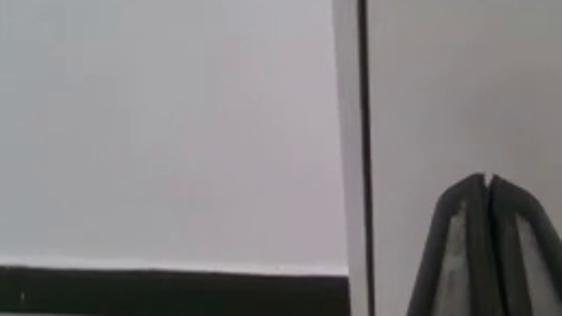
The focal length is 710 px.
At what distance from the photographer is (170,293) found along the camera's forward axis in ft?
2.313

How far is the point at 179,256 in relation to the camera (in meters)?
0.686

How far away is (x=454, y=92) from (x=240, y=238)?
0.426 metres

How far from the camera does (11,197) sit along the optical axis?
2.226 ft

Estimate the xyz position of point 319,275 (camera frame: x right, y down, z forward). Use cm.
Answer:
(3.6, 11.0, 66.9)

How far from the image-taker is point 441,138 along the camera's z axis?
274 millimetres

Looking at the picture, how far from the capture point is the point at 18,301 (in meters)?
0.744

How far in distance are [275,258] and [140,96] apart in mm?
188

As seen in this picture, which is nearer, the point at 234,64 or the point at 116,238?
the point at 234,64

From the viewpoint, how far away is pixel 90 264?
71.0 centimetres

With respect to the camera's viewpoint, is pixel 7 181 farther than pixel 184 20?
Yes

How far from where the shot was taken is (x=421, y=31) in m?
0.248

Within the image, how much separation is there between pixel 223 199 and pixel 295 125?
10.5 centimetres

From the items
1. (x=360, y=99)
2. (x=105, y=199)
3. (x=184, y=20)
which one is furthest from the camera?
(x=105, y=199)

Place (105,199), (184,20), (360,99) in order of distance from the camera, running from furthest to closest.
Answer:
(105,199) → (184,20) → (360,99)

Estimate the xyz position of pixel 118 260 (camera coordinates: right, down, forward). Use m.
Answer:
(-0.147, 0.097, 0.701)

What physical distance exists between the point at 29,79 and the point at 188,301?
0.244m

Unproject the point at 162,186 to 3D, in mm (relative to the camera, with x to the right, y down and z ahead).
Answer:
(-98, 26, 643)

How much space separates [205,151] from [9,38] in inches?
6.28

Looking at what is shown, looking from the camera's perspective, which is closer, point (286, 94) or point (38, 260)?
point (286, 94)

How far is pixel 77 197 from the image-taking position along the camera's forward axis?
0.666 m

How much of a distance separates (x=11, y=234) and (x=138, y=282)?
0.384ft

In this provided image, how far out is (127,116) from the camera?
1.991 ft
